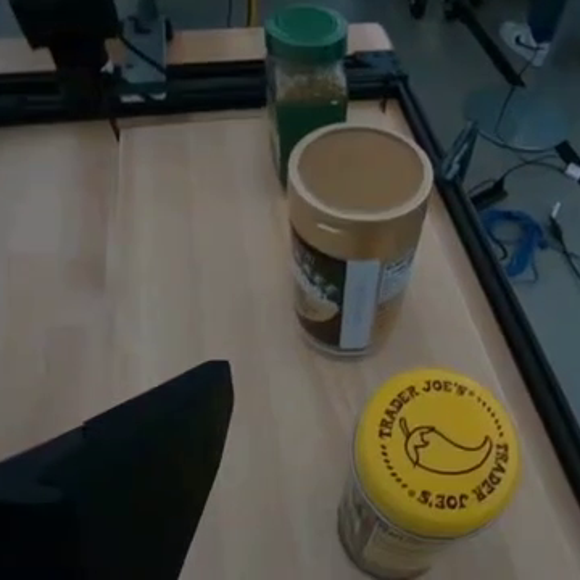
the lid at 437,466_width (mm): 46
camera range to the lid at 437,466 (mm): 146
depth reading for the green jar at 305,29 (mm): 279
